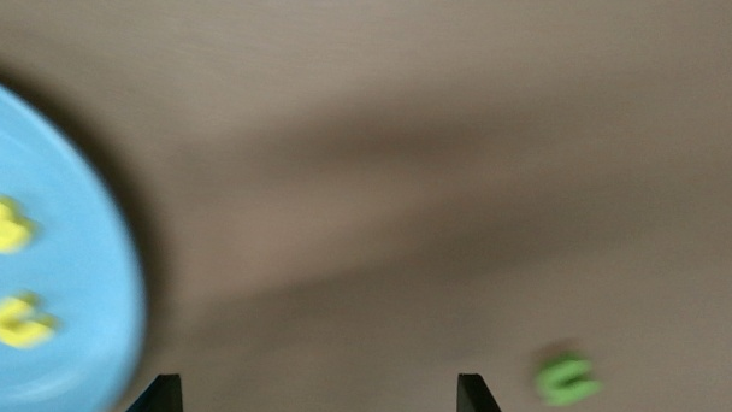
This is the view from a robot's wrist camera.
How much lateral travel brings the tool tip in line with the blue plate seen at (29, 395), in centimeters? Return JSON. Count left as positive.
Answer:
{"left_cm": 14.8}
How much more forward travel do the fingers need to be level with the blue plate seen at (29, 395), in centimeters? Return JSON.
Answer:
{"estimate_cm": 6.1}
